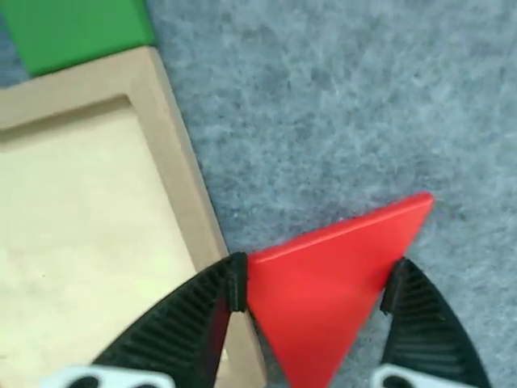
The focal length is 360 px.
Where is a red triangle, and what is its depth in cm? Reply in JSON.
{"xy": [317, 284], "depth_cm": 12.1}
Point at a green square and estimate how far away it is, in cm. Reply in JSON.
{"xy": [58, 34], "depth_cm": 9.3}
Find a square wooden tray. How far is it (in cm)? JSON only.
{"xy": [108, 222], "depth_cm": 12.1}
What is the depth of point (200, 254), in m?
0.118
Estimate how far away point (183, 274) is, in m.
0.126
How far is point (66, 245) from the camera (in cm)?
12.5
